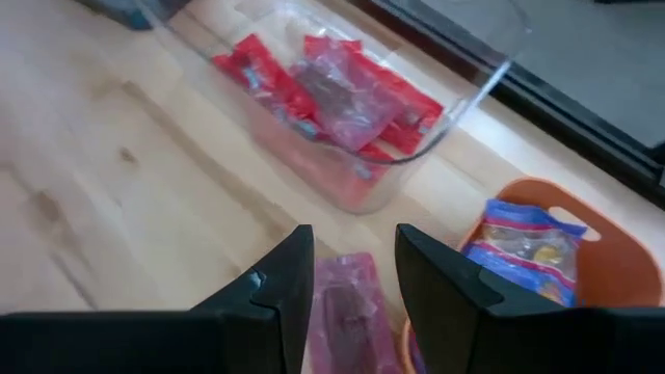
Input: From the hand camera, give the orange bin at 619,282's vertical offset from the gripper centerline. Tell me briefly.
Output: Approximately 7.7 centimeters down.
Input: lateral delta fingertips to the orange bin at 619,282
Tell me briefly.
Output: Approximately 17.4 centimeters right.
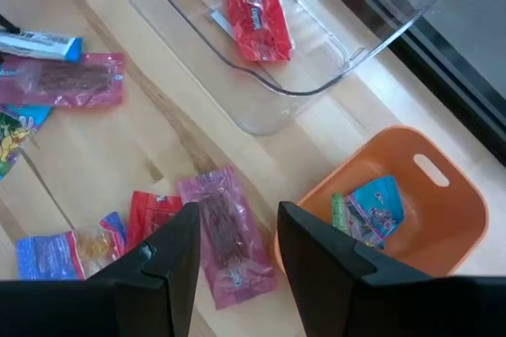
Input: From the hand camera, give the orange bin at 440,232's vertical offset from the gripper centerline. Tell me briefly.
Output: Approximately 8.2 centimeters down.
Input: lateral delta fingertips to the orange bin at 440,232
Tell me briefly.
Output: Approximately 17.2 centimeters right.
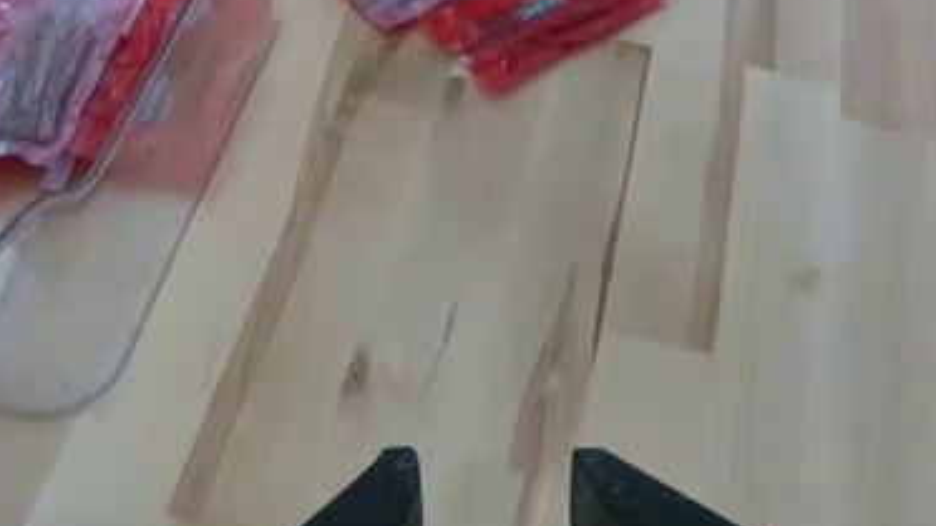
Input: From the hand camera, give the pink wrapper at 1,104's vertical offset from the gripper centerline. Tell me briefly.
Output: Approximately 3.3 centimeters up.
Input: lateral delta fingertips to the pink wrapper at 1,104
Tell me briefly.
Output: Approximately 18.2 centimeters left.
